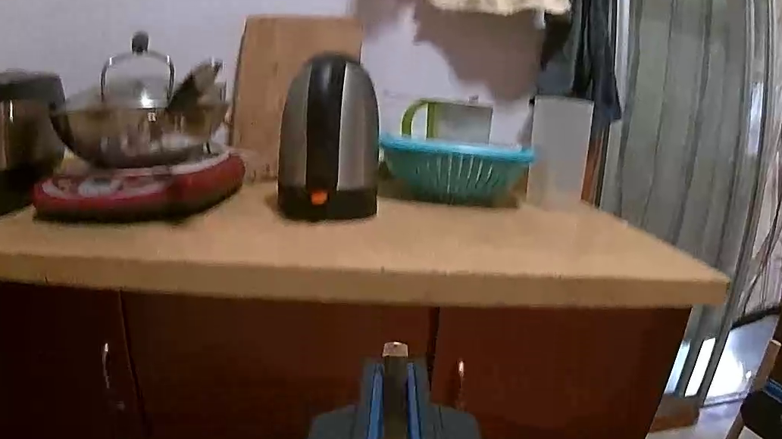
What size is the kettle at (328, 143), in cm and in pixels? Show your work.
Real size ≈ 21.9 cm
Edge pixels: (326, 219), (332, 54)
Size in pixels = √((332 − 326)² + (219 − 54)²) = 165 px
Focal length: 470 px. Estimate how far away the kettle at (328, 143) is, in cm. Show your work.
Distance from the camera = focal length × real size / size in pixels = 470 × 21.9 / 165 = 62.4 cm
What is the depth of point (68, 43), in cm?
83.7
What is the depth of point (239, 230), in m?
0.57
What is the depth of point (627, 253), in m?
0.60
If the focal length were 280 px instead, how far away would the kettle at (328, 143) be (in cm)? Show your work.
Distance from the camera = focal length × real size / size in pixels = 280 × 21.9 / 165 = 37.2 cm
